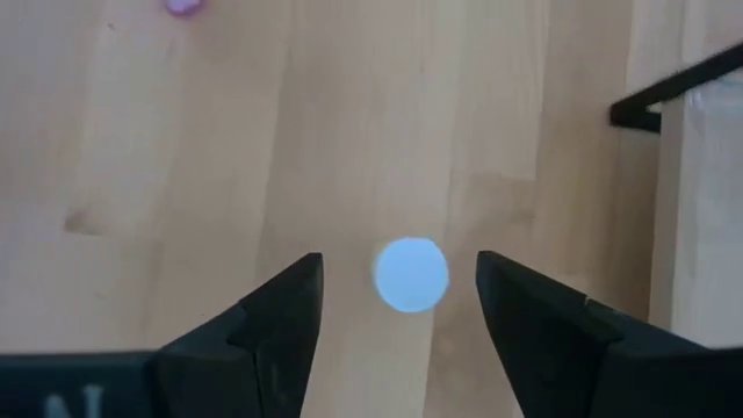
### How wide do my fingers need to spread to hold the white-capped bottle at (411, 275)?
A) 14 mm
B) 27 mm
B

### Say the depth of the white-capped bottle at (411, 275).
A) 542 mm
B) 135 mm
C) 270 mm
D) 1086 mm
B

